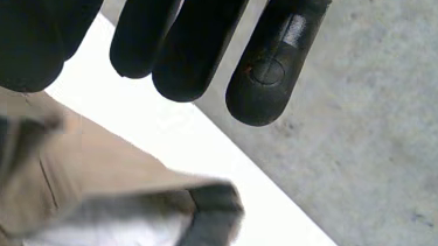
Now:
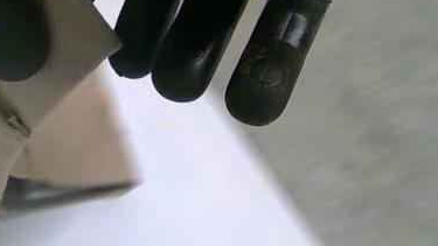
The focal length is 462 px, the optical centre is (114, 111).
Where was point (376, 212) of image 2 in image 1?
out of view
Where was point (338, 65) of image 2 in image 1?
[381, 118]
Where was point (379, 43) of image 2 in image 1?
[417, 91]
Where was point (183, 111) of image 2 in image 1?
[242, 187]
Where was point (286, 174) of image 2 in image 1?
[351, 237]
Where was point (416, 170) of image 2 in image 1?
out of view
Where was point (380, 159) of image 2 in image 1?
out of view
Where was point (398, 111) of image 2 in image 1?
out of view
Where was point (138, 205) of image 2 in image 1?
out of view
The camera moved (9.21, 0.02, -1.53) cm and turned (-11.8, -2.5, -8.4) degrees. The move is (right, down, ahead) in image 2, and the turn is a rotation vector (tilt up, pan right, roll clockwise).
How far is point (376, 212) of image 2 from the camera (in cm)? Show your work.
In image 1: out of view, so can't triangulate
Depth ≈ 63.8 cm
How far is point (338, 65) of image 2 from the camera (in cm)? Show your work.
In image 1: (381, 118)
Lens distortion: small
Without the rotation = (381, 118) rotated by (11.8, 2.5, 8.4) degrees = (414, 63)
Parallax in x = 414 - 338 = 76 px
Pixels from centre = 414 - 114 = 300 px
Depth = (focal length · move right - pixels from centre · move ahead) / parallax = (462 · 9.21 - 300 · (-1.53)) / 76 = (4255.02 - (-459)) / 76 = 4714.02 / 76 = 62.0 cm
